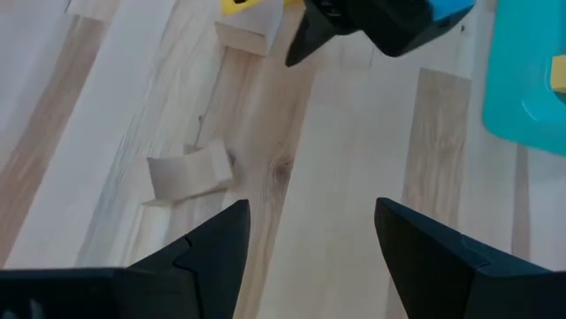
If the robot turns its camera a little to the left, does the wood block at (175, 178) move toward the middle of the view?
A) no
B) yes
B
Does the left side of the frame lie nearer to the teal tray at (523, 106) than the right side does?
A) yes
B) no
B
